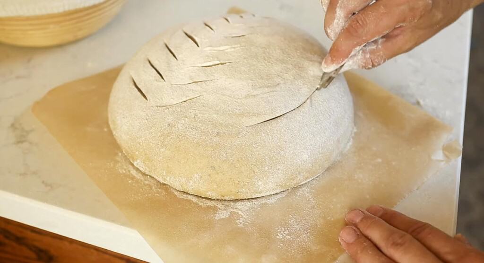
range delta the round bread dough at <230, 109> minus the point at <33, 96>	-9.5 cm.
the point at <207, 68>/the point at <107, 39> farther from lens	The point at <107, 39>.
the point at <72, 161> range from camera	63.2 cm.
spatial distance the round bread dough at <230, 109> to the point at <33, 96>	23.0 cm.
